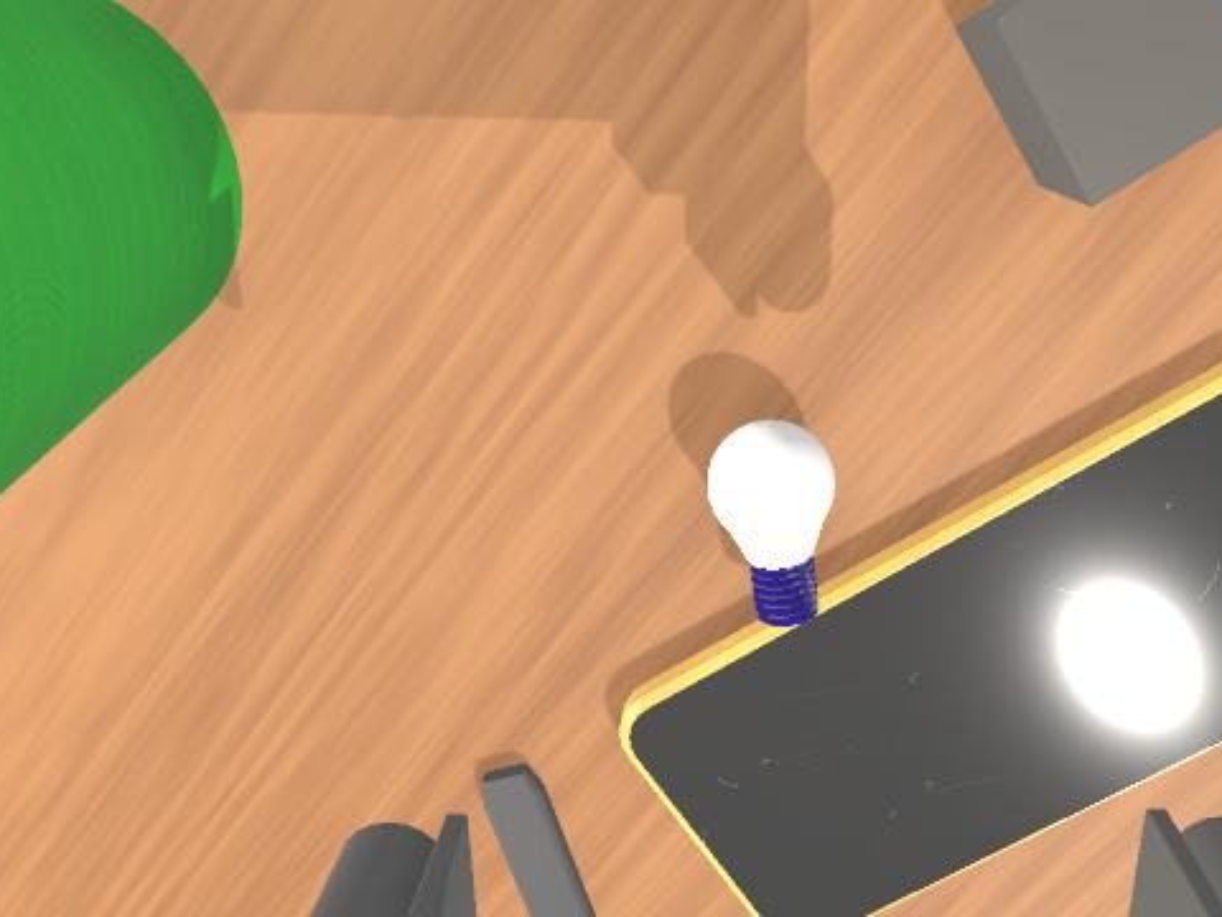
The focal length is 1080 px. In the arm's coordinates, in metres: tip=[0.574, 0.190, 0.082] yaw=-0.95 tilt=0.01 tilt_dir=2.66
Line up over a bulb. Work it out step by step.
Bulb: pixel (775, 513)
Where the gripper would land: (782, 598)
Error right in the picture ~ -0.002 m
Error up in the picture ~ 0.018 m
Picture right, in the arm's axes = (cos(yaw), sin(yaw)) = (cos(-0.95), sin(-0.95)) = (0.582, -0.813)
Picture up, in the arm's axes = (-sin(yaw), cos(yaw)) = (0.813, 0.582)
Move = error right * picture right + error up * picture up = -0.002 * (0.582, -0.813) + 0.018 * (0.813, 0.582) = (0.013, 0.012) m
Target = tip + move = (0.574, 0.190) + (0.013, 0.012) = (0.587, 0.202) m
Length of the move = sqrt(0.013**2 + 0.012**2) = 0.018 m
Lined up before the move (within 0.02 m)? 0.018 < 0.02, so yes
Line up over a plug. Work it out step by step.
Plug: pixel (533, 844)
Where the gripper would land: (782, 598)
Error right in the picture ~ -0.050 m
Error up in the picture ~ -0.063 m
Picture right, in the arm's axes = (cos(yaw), sin(yaw)) = (cos(-0.95), sin(-0.95)) = (0.582, -0.813)
Picture up, in the arm's axes = (-sin(yaw), cos(yaw)) = (0.813, 0.582)
Move = error right * picture right + error up * picture up = -0.050 * (0.582, -0.813) + (-0.063) * (0.813, 0.582) = (-0.080, 0.004) m
Target = tip + move = (0.574, 0.190) + (-0.080, 0.004) = (0.494, 0.194) m
Length of the move = sqrt((-0.080)**2 + 0.004**2) = 0.080 m
Lined up before the move (within 0.02 m)? 0.080 >= 0.02, so no
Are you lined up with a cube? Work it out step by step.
Cube: pixel (1113, 82)
Where the gripper would land: (782, 598)
Error right in the picture ~ 0.044 m
Error up in the picture ~ 0.088 m
Picture right, in the arm's axes = (cos(yaw), sin(yaw)) = (cos(-0.95), sin(-0.95)) = (0.582, -0.813)
Picture up, in the arm's axes = (-sin(yaw), cos(yaw)) = (0.813, 0.582)
Move = error right * picture right + error up * picture up = 0.044 * (0.582, -0.813) + 0.088 * (0.813, 0.582) = (0.097, 0.015) m
Target = tip + move = (0.574, 0.190) + (0.097, 0.015) = (0.671, 0.205) m
Length of the move = sqrt(0.097**2 + 0.015**2) = 0.098 m
Lined up (within 0.02 m)? 0.098 >= 0.02, so no
